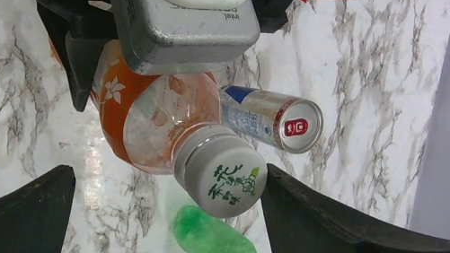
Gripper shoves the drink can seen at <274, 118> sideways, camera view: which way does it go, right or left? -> right
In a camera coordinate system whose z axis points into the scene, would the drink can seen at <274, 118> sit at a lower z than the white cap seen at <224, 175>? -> no
